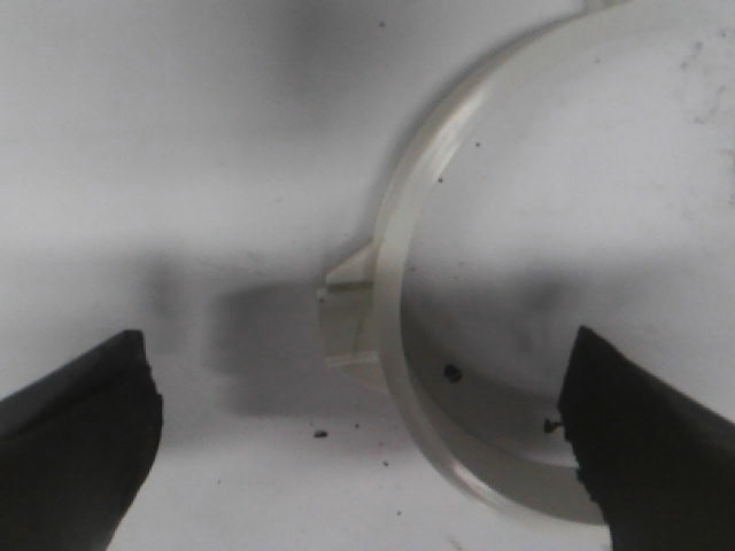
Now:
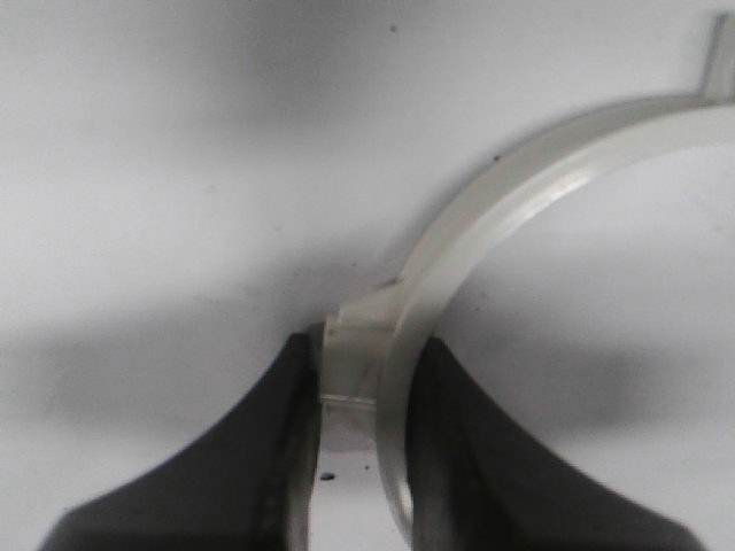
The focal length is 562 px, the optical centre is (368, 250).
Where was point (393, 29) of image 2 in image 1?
[382, 24]
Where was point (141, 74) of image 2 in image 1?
[159, 59]
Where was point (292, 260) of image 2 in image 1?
[290, 229]
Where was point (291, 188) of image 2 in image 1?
[290, 164]
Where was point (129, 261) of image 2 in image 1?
[143, 228]
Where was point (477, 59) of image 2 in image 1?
[456, 49]
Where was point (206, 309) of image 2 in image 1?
[212, 274]
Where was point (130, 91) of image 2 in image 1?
[149, 75]
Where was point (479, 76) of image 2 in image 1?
[458, 65]
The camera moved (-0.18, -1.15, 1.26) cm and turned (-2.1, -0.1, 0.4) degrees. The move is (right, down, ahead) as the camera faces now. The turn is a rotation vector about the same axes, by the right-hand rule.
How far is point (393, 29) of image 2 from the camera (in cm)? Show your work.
In image 1: (382, 24)
Lens distortion: small
Without the rotation = (382, 24) rotated by (2.1, 0.1, -0.4) degrees = (382, 0)
Disparity in y = 0 - 29 = -29 px
Pixels from centre = 0 - 250 = -250 px
Depth = (focal length × move down - pixels from centre × move ahead) / disparity = (562 × (-1.15) - (-250) × 1.26) / (-29) = (-646.3 - (-315)) / (-29) = -331.3 / (-29) = 11.4 cm
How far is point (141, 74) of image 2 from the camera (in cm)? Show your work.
In image 1: (159, 59)
Lens distortion: small
Without the rotation = (159, 59) rotated by (2.1, 0.1, -0.4) degrees = (156, 37)
Disparity in y = 37 - 74 = -37 px
Pixels from centre = 37 - 250 = -213 px
Depth = (focal length × move down - pixels from centre × move ahead) / disparity = (562 × (-1.15) - (-213) × 1.26) / (-37) = (-646.3 - (-268.38)) / (-37) = -377.92 / (-37) = 10.2 cm
